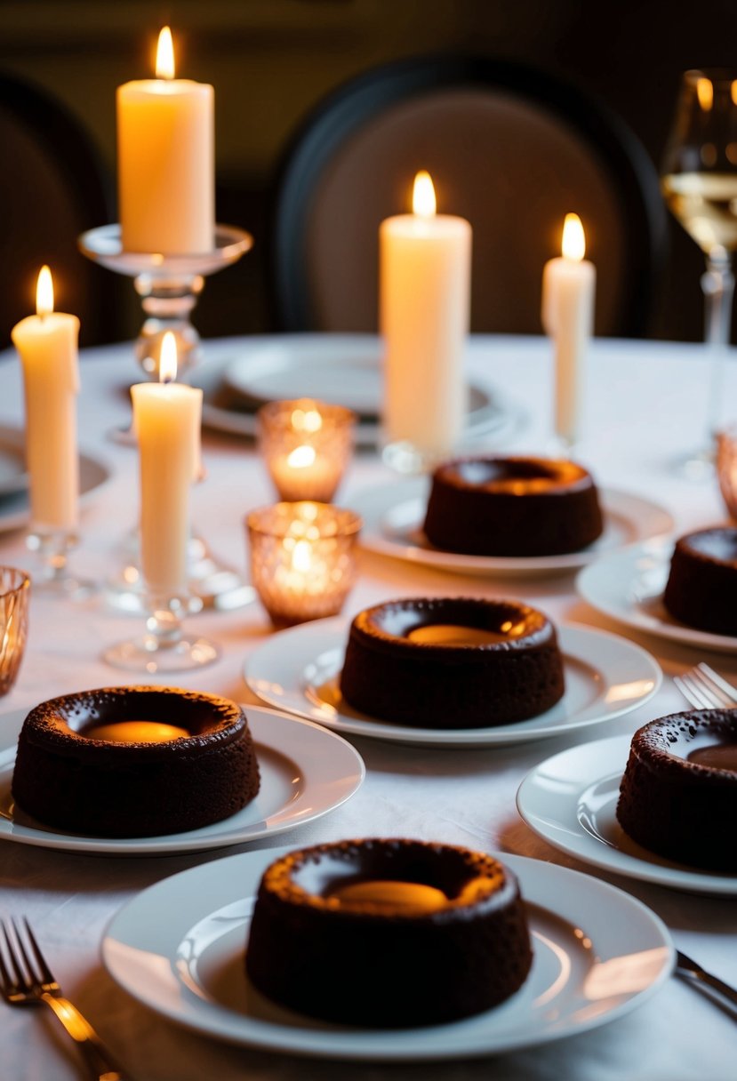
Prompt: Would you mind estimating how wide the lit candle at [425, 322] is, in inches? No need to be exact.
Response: 2 in

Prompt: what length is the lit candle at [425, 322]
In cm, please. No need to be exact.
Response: 18 cm

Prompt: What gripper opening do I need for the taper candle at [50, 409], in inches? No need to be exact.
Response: 1 in

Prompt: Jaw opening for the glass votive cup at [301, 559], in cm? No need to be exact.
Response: 6 cm

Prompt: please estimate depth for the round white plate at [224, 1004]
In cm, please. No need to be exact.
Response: 93 cm

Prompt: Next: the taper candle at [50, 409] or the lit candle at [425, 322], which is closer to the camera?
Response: the taper candle

